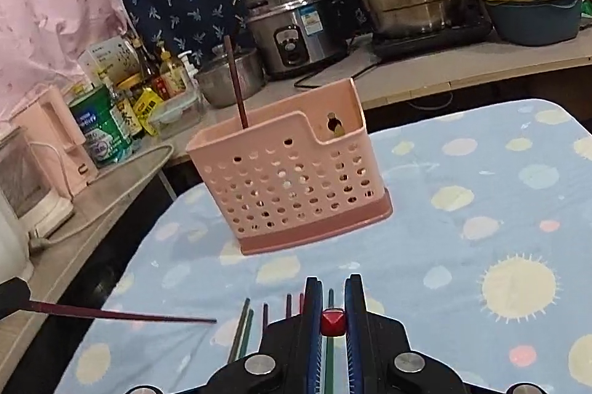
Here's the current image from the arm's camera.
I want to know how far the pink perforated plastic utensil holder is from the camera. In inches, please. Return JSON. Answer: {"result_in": 15.3}
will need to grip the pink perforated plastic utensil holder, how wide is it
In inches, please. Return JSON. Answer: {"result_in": 7.0}
